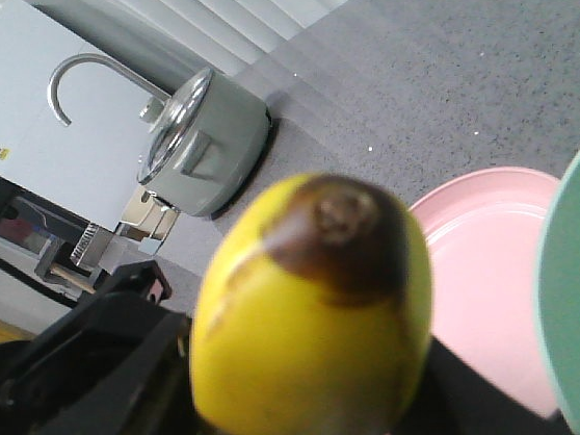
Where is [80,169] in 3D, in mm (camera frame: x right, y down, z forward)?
(-702, -162, 1702)

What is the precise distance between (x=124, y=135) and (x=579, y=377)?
5.528ft

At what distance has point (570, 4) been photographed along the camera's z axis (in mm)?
421

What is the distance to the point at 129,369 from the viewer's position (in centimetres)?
8.7

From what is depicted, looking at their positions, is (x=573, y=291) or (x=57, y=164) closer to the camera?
(x=573, y=291)

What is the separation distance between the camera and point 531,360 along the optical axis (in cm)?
29.1

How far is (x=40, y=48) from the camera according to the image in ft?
5.258

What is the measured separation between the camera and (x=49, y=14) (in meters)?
1.693

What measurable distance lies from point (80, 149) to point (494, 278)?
1.599 meters

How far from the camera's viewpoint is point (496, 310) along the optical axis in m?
0.327

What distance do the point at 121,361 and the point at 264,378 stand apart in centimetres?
11.2

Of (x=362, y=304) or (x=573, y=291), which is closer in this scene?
(x=362, y=304)

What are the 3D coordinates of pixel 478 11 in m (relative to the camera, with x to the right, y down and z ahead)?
(0.194, -0.211, 0.532)

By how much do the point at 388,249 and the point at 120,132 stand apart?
1744 millimetres

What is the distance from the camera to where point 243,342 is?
71 mm

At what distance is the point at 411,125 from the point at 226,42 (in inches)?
34.21

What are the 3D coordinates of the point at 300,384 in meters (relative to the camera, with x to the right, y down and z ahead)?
(0.001, 0.023, 0.072)

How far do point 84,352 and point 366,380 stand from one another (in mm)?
121

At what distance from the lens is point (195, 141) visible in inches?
31.57

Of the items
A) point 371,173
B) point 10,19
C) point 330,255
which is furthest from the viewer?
point 10,19

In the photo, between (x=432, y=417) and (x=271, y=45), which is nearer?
(x=432, y=417)

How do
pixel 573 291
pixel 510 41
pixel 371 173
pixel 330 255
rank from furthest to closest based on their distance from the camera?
1. pixel 371 173
2. pixel 510 41
3. pixel 573 291
4. pixel 330 255

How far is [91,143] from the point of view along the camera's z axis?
66.29 inches
